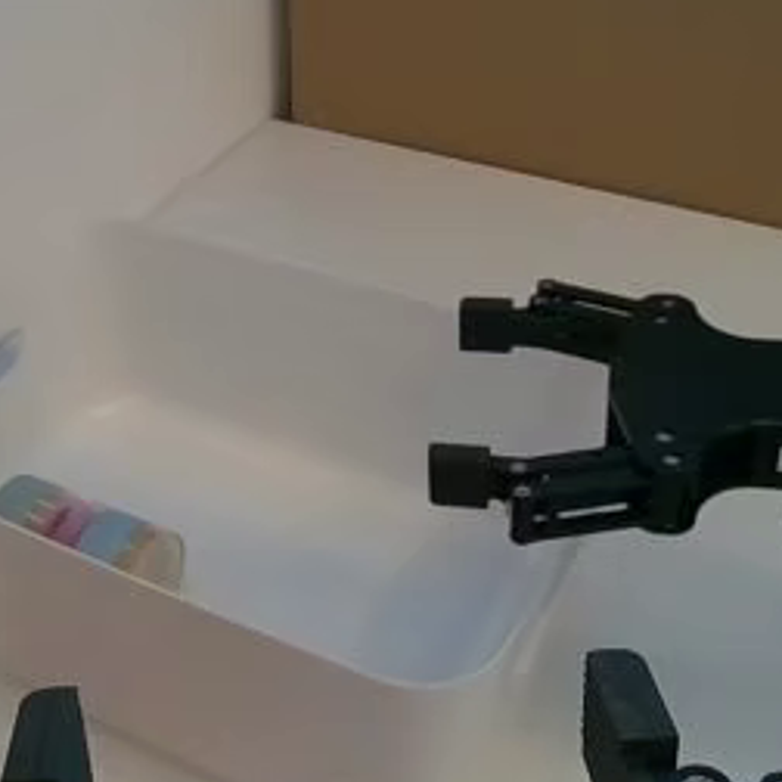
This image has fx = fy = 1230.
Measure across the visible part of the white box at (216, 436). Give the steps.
Actual span ≈ 21.9 cm
Opposite edges: (105, 722), (283, 265)
Apparent span = √((283 − 105)² + (722 − 265)²) = 490 px
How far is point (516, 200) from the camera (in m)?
0.83
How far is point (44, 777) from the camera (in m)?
0.17
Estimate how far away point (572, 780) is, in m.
0.48
